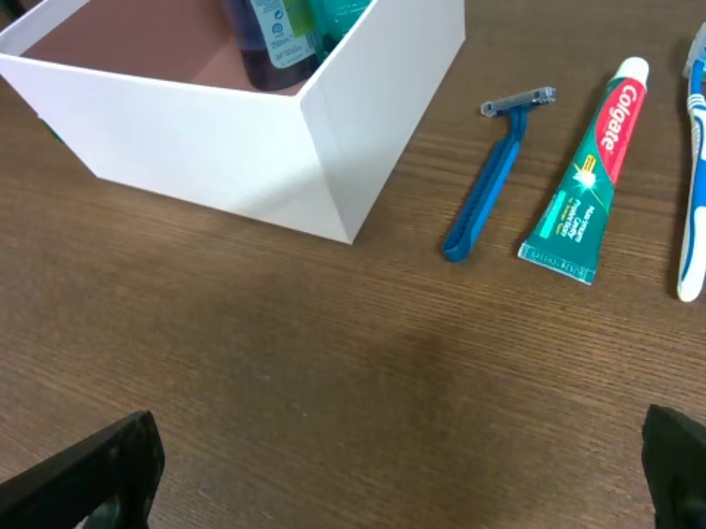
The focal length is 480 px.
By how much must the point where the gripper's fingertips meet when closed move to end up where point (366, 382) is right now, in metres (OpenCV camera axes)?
(-0.001, 0.018, 0.118)

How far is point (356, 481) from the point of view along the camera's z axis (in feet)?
0.625

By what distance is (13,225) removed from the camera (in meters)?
0.330

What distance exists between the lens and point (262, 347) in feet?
0.771

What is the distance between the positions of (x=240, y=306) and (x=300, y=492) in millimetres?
98

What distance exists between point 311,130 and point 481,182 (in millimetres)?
107

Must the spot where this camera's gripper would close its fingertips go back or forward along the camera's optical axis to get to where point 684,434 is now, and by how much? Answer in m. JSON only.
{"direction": "back", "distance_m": 0.018}

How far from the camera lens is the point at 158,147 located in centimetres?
25.9

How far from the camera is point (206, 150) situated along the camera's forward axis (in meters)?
0.239

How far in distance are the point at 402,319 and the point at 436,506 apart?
81 mm

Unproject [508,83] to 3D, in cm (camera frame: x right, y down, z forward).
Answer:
(10.1, -11.9, 30.3)

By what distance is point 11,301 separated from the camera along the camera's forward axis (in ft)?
0.952

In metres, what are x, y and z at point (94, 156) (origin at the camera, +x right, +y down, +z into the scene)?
(-0.158, -0.067, 0.305)

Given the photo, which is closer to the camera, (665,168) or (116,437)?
(116,437)

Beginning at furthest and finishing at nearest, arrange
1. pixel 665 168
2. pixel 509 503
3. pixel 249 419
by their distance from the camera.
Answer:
pixel 665 168 → pixel 249 419 → pixel 509 503

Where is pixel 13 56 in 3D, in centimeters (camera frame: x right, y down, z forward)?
(-18.0, -11.1, 26.6)

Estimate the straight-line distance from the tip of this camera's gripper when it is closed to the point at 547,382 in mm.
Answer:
125

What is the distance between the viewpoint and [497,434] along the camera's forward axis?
187 mm

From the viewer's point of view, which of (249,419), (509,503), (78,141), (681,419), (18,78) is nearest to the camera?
(681,419)

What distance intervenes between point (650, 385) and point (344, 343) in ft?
0.431

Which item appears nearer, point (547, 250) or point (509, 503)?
point (509, 503)

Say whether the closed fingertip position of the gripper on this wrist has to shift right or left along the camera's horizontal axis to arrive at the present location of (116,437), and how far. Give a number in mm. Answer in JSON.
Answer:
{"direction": "left", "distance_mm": 48}

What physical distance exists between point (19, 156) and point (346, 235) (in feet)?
0.929

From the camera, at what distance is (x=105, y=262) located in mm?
292

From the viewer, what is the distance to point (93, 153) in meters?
0.302

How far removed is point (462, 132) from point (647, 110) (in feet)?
0.353

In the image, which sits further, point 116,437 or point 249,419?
point 249,419
